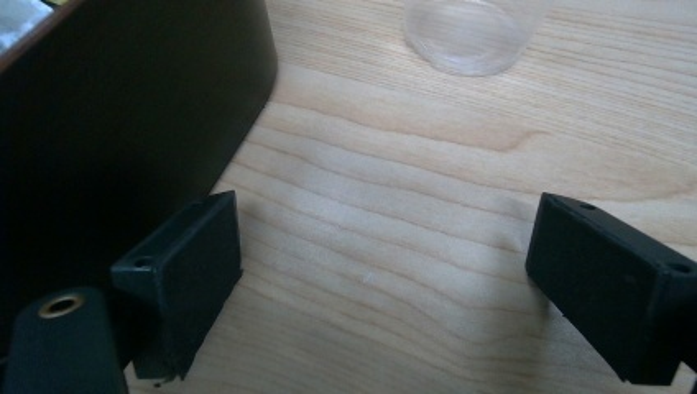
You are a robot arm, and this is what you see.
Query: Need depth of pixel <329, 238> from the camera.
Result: 105 mm
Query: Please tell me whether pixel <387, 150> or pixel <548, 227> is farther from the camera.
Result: pixel <387, 150>
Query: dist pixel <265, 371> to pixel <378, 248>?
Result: 44 mm
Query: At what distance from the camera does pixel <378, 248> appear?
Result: 103 mm
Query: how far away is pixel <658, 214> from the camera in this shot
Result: 108 mm
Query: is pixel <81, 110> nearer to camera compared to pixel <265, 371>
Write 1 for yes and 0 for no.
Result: 1
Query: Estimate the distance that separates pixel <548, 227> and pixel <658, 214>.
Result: 54 mm
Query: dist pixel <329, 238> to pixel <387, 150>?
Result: 36 mm
